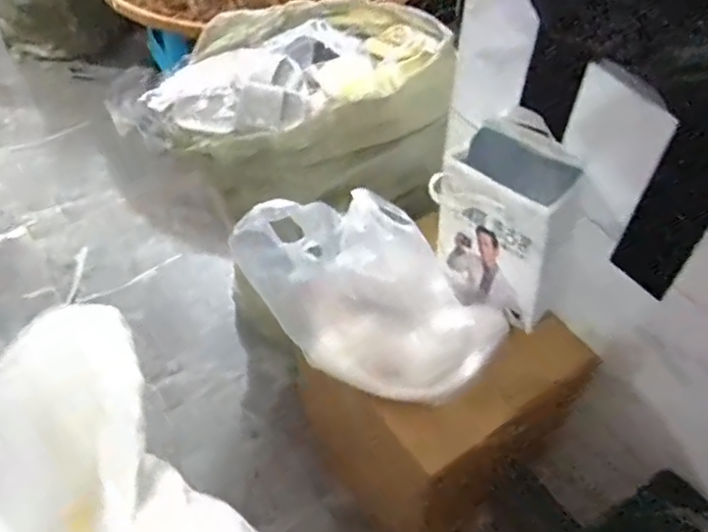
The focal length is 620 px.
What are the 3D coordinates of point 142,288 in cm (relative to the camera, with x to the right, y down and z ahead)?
(-72.5, 7.6, 212.3)

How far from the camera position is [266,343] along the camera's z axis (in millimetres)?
1926

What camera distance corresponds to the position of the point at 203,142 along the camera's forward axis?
1358mm

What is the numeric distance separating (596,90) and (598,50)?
0.076m

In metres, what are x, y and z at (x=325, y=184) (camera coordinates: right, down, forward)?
(-0.065, -0.185, 1.396)

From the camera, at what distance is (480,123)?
121.0 cm

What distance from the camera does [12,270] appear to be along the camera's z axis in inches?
84.40

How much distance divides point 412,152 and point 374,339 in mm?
543

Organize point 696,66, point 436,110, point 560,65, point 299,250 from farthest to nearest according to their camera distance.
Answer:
point 436,110 > point 299,250 > point 560,65 > point 696,66

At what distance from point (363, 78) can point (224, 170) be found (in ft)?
1.343

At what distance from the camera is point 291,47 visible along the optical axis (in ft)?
4.725

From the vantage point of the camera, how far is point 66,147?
2540mm

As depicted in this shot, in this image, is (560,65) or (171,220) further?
(171,220)

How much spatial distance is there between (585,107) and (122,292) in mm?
1630

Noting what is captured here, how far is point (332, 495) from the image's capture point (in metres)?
1.685

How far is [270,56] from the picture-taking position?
1447mm

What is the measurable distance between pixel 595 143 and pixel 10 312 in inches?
77.27

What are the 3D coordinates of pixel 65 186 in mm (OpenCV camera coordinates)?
(-1190, -325, 2551)

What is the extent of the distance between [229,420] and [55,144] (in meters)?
1.524

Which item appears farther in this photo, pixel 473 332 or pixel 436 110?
pixel 436 110

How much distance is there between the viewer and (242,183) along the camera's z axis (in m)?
1.413

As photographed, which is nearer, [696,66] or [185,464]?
[696,66]

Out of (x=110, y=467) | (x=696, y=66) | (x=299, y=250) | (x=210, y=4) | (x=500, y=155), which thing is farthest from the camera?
(x=210, y=4)
